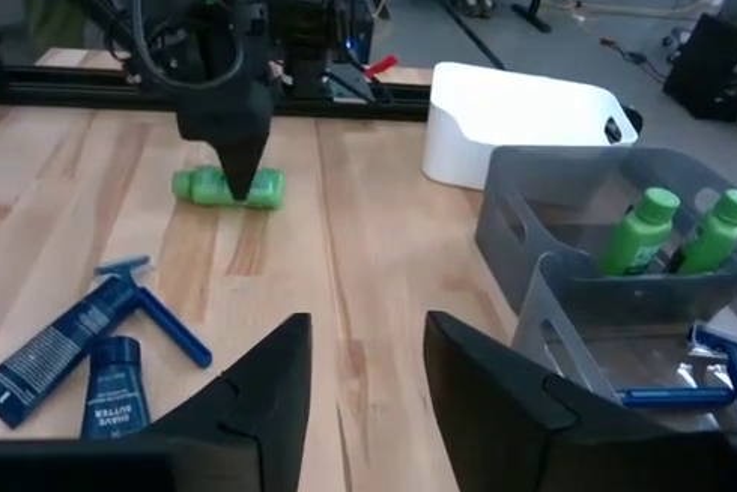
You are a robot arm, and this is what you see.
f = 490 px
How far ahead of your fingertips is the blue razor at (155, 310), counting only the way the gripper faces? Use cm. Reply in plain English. Projected onto the approach axis, the distance from the fingertips to the blue razor at (155, 310) comes to 21 cm.
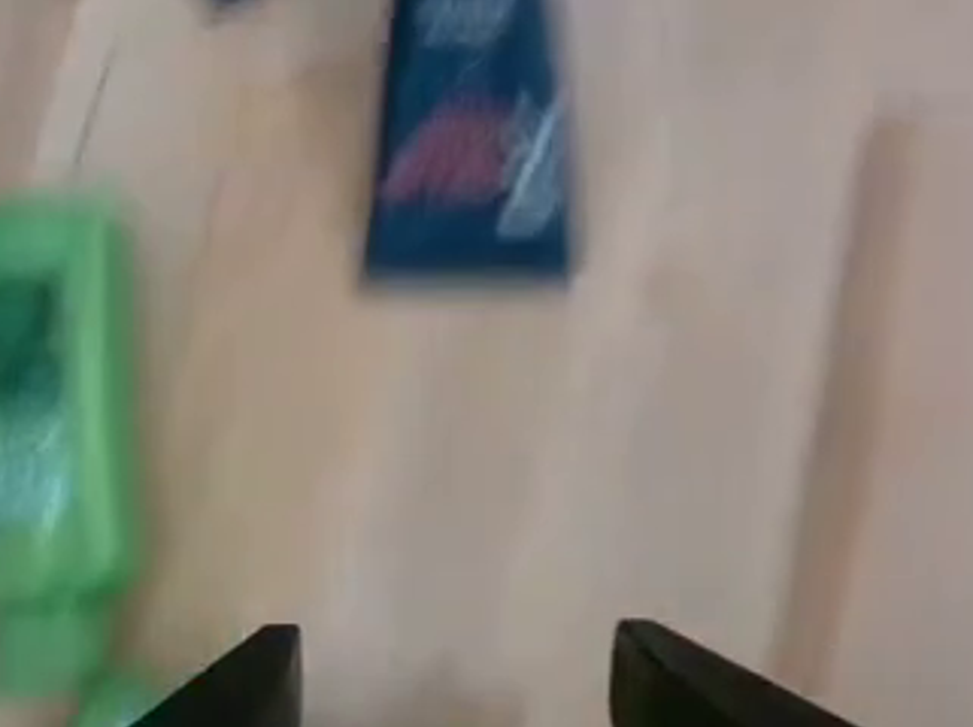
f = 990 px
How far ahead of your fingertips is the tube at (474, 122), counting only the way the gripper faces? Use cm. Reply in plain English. Projected onto the approach axis, the distance from the fingertips to the tube at (474, 122) comes to 12 cm.
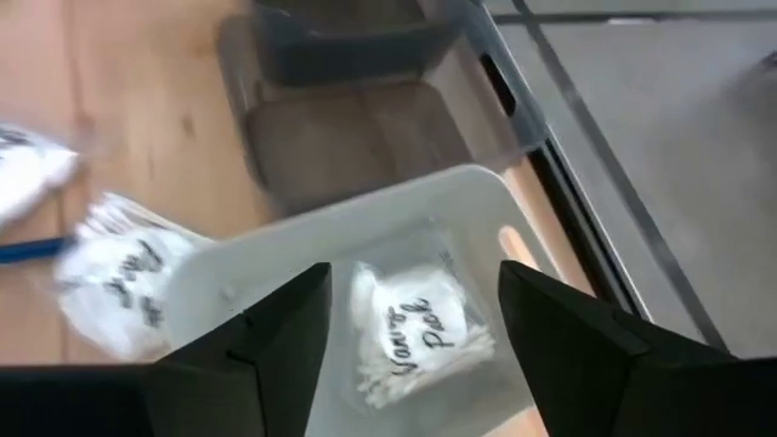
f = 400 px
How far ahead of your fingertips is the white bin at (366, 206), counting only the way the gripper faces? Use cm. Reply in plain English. Projected onto the approach axis, the distance from the fingertips to the white bin at (366, 206) comes to 12 cm.
